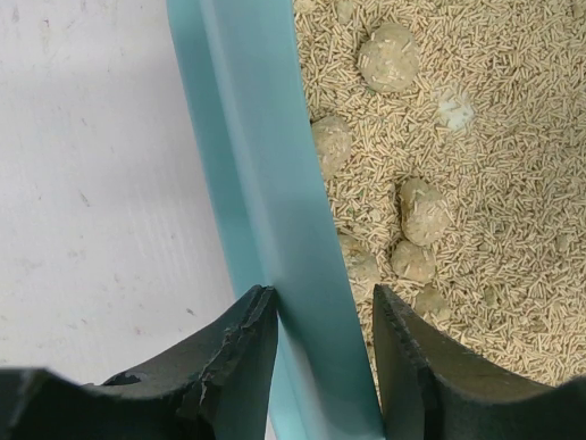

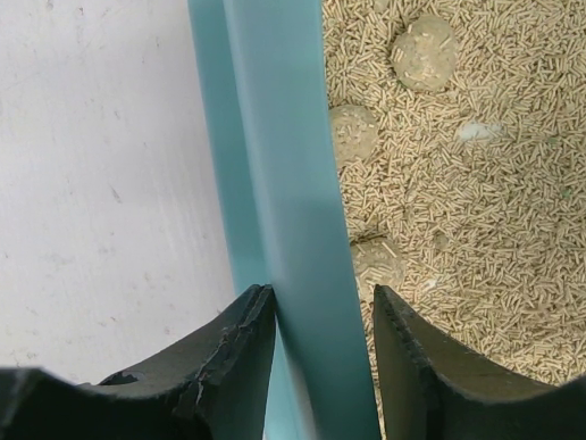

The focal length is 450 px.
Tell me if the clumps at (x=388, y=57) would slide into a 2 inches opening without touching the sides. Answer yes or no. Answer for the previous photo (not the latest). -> Yes.
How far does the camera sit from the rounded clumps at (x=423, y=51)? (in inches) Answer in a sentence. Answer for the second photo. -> By my estimate, the rounded clumps at (x=423, y=51) are 8.1 inches from the camera.
